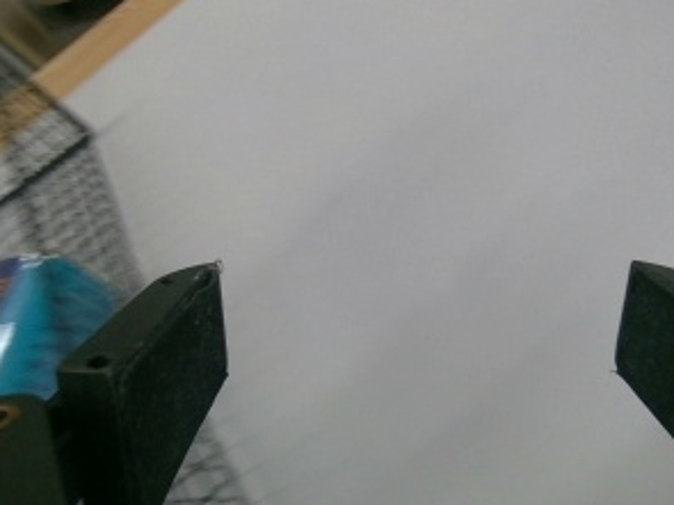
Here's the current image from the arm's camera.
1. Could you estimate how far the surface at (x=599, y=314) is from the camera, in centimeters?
~19.2 cm
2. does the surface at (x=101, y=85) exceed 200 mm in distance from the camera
Yes
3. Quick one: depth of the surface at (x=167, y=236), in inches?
~11.5 in
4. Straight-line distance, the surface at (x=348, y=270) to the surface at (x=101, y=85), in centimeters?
~26.2 cm
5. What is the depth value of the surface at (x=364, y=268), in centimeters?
~23.8 cm
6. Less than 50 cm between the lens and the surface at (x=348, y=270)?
Yes
